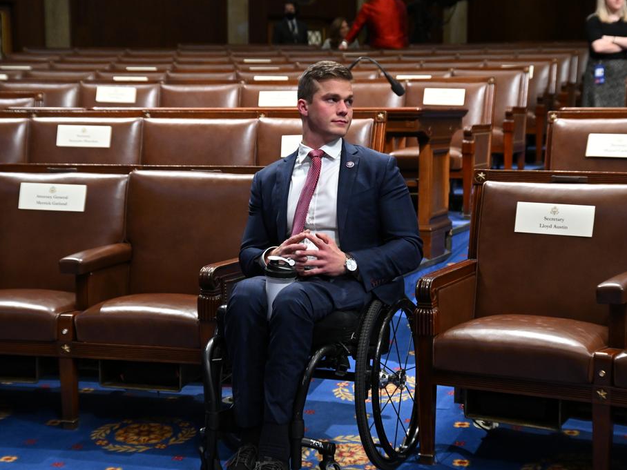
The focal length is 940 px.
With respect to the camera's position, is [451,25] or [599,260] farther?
[451,25]

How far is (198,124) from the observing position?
3.88 metres

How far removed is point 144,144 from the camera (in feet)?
12.9

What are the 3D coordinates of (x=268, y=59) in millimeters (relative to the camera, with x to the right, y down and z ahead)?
(-412, -1607, 8595)

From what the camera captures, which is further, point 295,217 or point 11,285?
point 11,285

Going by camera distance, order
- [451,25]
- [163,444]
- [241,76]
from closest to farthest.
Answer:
[163,444]
[241,76]
[451,25]

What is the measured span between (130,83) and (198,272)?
302 centimetres

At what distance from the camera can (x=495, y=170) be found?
9.44ft

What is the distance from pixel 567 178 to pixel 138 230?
141cm

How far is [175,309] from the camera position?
108 inches

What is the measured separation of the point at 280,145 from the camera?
373cm

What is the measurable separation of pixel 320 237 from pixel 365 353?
0.33 metres

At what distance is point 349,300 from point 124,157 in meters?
1.86

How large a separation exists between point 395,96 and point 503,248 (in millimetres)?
2633

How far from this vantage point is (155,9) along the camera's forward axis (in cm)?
1332

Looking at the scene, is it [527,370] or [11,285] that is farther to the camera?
[11,285]

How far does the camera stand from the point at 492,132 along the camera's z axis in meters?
5.77

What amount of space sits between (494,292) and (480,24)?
13.0 metres

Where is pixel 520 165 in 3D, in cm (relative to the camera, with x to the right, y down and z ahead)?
(139, -47, 631)

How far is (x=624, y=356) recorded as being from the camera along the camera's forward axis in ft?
7.38

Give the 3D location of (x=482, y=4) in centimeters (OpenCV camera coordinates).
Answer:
(271, -370, 1504)

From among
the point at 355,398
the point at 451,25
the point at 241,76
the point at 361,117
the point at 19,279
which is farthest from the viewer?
the point at 451,25

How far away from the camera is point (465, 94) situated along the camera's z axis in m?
5.60
